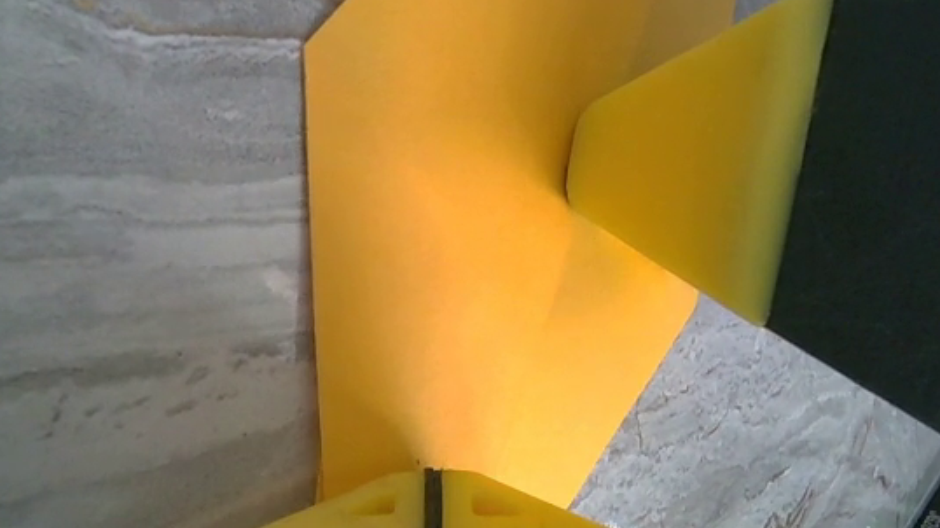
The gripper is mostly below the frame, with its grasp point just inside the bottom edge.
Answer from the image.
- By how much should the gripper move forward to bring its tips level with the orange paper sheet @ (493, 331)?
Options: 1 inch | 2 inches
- 1 inch
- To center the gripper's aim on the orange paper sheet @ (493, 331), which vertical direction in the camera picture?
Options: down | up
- up
